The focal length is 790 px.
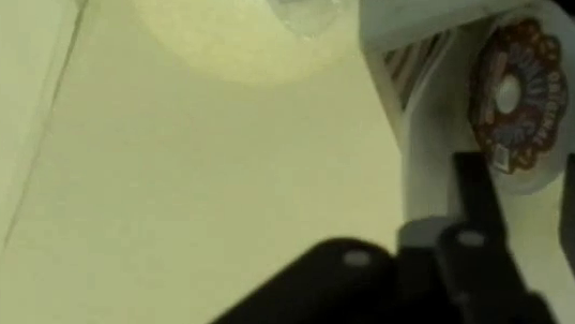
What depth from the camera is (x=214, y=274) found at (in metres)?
0.30

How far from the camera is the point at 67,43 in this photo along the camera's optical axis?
0.26m

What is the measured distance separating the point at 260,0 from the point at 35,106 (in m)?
0.08

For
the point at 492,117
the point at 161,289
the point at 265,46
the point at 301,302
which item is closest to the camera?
the point at 301,302

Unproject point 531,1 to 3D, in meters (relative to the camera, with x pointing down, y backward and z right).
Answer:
(-0.038, -0.180, 0.058)

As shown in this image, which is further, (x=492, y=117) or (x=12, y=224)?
(x=12, y=224)

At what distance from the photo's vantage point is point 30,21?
252 mm

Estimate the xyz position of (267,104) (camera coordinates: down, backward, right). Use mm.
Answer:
(-19, -262, -6)

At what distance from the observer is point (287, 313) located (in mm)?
108

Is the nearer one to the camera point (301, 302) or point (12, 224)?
point (301, 302)

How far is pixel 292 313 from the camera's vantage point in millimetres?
108

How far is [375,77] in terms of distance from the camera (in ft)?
0.63

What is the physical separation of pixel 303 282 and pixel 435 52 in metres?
0.09

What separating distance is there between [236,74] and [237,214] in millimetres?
53

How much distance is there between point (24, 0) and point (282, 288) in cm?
17.0

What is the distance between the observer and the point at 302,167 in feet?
0.90

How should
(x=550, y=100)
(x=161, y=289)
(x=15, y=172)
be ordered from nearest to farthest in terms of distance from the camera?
(x=550, y=100), (x=15, y=172), (x=161, y=289)

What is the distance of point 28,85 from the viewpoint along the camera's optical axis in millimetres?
264

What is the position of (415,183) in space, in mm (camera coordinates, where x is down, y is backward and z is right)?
(6, -195, 32)

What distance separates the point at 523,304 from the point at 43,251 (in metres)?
0.23

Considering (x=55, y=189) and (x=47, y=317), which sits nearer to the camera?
(x=55, y=189)

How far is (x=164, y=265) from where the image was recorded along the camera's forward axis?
29.5 centimetres

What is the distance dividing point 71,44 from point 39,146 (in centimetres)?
4.0
